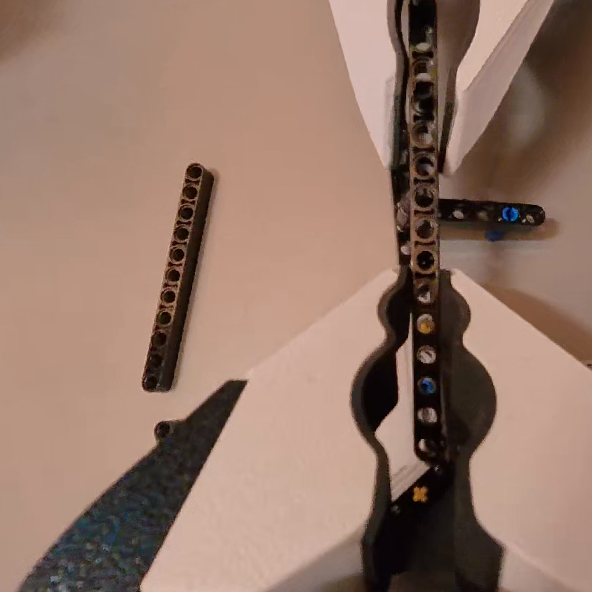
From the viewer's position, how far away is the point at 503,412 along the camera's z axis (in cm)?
8.4

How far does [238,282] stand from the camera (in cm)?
22.6

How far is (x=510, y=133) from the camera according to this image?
200 mm

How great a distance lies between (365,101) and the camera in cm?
14.6

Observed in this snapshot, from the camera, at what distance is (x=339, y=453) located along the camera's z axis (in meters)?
0.082

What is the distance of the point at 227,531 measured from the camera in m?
0.073

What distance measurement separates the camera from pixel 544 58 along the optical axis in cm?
20.1
